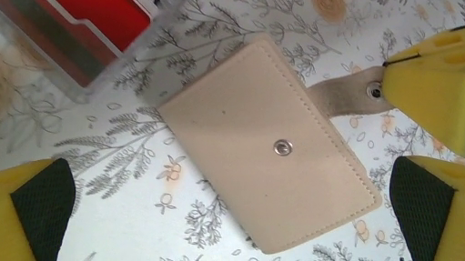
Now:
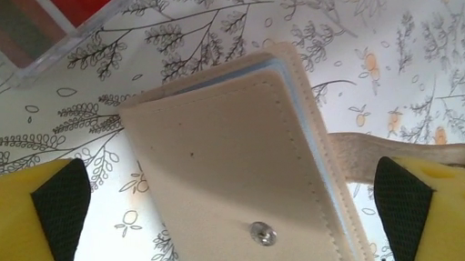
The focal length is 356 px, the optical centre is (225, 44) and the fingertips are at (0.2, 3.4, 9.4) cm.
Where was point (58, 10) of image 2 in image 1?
[110, 42]
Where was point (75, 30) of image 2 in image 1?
[121, 53]
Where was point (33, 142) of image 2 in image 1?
[93, 142]
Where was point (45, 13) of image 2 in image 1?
[102, 44]
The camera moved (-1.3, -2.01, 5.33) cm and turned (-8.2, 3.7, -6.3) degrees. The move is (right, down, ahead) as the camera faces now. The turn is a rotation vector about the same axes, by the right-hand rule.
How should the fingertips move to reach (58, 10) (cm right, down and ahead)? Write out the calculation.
In image 1: (110, 42)
Lens distortion: small
With the camera's turn undone = (110, 42) rotated by (8.2, -3.7, 6.3) degrees = (86, -24)
Disparity in y = -24 - 10 = -34 px
Pixels from centre = -24 - 44 = -68 px
Depth = (focal length · move down - pixels from centre · move ahead) / disparity = (356 · (-2.01) - (-68) · 5.33) / (-34) = (-715.56 - (-362.44)) / (-34) = -353.12 / (-34) = 10.4 cm
Right of the camera = (x - centre x) · depth / focal length = (58 - 225) · 10.4 / 356 = -4.9 cm
Down from the camera = (y - centre y) · depth / focal length = (10 - 44) · 10.4 / 356 = -1.0 cm
From the fingertips = (right, down, depth) - fingertips = (-4.9, -1.0, 10.4) - (0.2, 3.4, 9.4) = (-5.1, -4.4, 1.0) cm
Is that point where the fingertips would close? no
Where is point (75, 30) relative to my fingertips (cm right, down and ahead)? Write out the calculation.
In image 1: (121, 53)
Lens distortion: small
With the camera's turn undone = (121, 53) rotated by (8.2, -3.7, 6.3) degrees = (97, -12)
Disparity in y = -12 - 30 = -42 px
Pixels from centre = -12 - 44 = -56 px
Depth = (focal length · move down - pixels from centre · move ahead) / disparity = (356 · (-2.01) - (-56) · 5.33) / (-42) = (-715.56 - (-298.48)) / (-42) = -417.08 / (-42) = 9.9 cm
Right of the camera = (x - centre x) · depth / focal length = (75 - 225) · 9.9 / 356 = -4.2 cm
Down from the camera = (y - centre y) · depth / focal length = (30 - 44) · 9.9 / 356 = -0.4 cm
From the fingertips = (right, down, depth) - fingertips = (-4.2, -0.4, 9.9) - (0.2, 3.4, 9.4) = (-4.4, -3.8, 0.5) cm
Is that point where the fingertips would close? no
